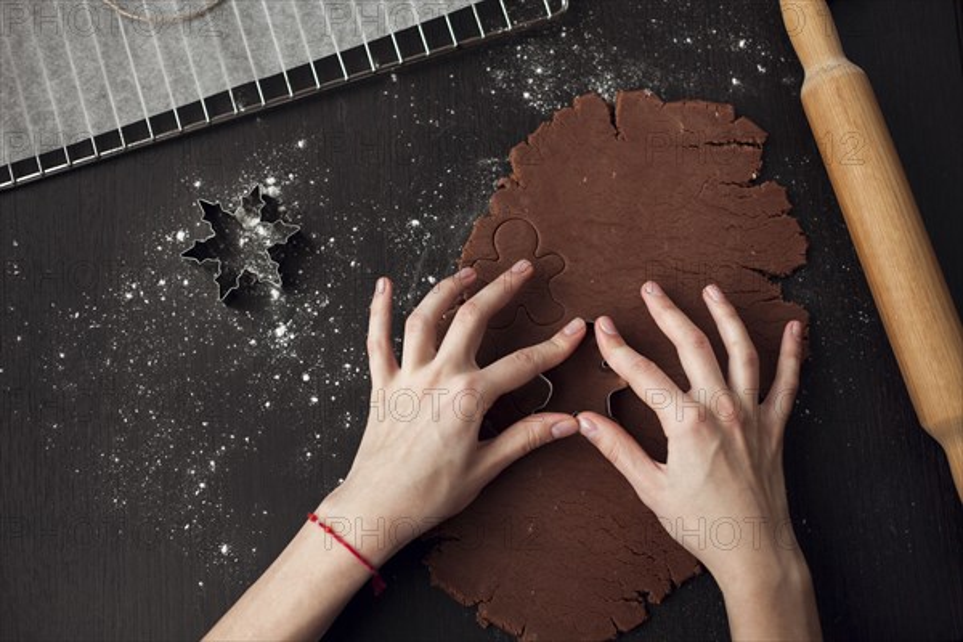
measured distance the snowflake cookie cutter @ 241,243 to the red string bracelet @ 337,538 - 18 centimeters
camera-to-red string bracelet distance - 61 centimeters
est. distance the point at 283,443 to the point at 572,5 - 29 centimeters
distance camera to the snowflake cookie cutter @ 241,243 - 68 centimeters
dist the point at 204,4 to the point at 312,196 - 12 centimeters
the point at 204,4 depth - 67 centimeters
